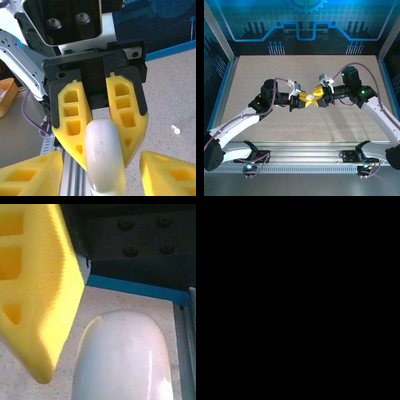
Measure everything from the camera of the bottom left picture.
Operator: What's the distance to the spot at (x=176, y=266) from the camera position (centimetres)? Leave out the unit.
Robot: 71.9
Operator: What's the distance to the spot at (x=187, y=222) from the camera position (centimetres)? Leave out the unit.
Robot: 13.9
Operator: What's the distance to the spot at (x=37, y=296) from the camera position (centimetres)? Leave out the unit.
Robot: 9.3
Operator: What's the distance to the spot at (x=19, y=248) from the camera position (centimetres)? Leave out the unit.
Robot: 9.8
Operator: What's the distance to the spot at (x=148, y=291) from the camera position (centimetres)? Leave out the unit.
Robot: 73.4
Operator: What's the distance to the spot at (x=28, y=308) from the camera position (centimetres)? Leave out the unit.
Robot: 9.1
